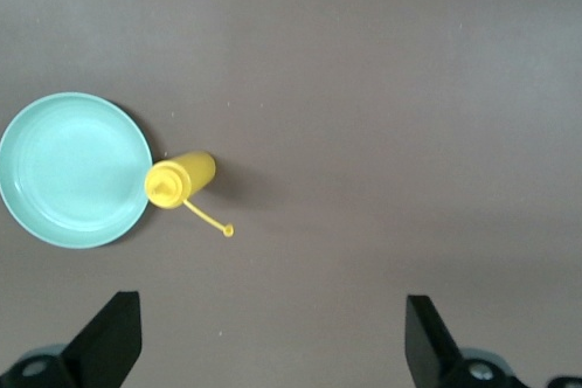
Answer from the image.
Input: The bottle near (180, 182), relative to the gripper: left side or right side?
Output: Left.
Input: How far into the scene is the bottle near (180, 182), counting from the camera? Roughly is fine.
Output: 448 mm.
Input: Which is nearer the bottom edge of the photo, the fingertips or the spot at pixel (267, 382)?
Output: The spot at pixel (267, 382).
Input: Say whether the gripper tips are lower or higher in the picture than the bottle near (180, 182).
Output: Lower.
